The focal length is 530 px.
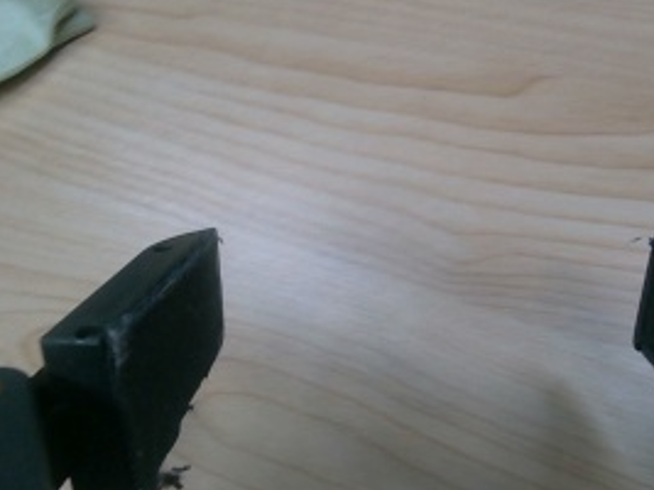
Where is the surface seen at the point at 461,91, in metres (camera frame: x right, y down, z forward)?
(0.044, -0.049, 0.167)

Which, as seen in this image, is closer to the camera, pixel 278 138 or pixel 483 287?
pixel 483 287

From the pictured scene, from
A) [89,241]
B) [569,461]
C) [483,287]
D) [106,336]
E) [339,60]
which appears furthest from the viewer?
[339,60]

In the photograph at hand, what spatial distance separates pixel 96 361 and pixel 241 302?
7.5 cm

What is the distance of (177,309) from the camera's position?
0.269 feet

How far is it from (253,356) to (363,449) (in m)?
0.04

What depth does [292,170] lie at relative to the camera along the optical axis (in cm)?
16.1

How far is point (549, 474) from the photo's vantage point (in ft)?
0.35

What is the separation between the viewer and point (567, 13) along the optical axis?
0.18 m

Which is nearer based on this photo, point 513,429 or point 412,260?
point 513,429

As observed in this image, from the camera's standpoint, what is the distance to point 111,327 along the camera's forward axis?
2.61 inches

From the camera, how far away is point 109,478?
7.1cm

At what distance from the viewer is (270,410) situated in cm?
12.4

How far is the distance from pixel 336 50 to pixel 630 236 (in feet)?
0.38

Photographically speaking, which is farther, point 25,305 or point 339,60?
point 339,60

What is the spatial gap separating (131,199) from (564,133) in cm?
13.1

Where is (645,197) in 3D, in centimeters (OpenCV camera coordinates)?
(8.7, -1.3, 13.7)

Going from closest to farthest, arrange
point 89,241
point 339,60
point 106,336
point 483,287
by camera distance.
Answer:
point 106,336, point 483,287, point 89,241, point 339,60

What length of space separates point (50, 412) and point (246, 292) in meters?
0.07

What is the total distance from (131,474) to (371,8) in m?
0.18

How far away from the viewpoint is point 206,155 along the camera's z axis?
0.556ft

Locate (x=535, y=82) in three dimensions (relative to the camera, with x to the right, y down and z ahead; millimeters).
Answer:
(67, -53, 165)

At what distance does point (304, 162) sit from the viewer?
162 millimetres
